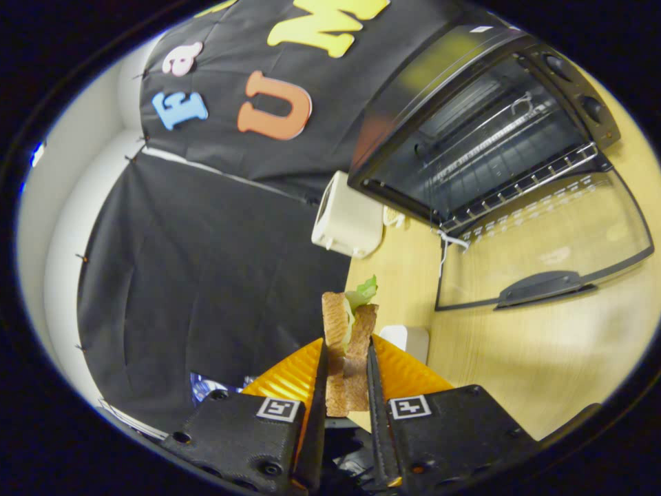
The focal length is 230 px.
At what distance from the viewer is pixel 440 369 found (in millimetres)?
240

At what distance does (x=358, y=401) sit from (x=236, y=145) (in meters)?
1.064

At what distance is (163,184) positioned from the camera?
2.942ft

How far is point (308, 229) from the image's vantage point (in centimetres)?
103.6

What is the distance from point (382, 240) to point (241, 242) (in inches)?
25.83

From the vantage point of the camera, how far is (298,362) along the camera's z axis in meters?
0.104

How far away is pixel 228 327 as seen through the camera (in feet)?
2.724

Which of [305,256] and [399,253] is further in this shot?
[305,256]

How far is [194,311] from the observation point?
80.3cm

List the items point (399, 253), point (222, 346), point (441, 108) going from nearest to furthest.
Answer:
point (441, 108), point (399, 253), point (222, 346)

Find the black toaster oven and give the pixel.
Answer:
(480, 131)

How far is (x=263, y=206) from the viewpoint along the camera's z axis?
1.001 metres

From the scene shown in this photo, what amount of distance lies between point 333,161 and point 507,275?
0.756 m

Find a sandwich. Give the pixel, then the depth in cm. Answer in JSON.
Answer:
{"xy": [348, 331], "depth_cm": 12.6}

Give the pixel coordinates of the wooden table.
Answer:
[542, 358]

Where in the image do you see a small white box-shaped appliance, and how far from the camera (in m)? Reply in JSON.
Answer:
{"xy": [348, 221], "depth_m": 0.498}

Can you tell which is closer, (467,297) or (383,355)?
(383,355)

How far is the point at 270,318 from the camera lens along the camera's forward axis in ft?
2.953

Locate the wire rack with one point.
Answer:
[507, 182]

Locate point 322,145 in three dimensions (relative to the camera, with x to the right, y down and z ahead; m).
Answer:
(-0.036, -0.433, 0.748)

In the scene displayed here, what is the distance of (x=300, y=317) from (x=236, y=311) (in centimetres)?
28.2

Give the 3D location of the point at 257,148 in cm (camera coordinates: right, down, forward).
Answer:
(-31.4, -48.2, 83.5)
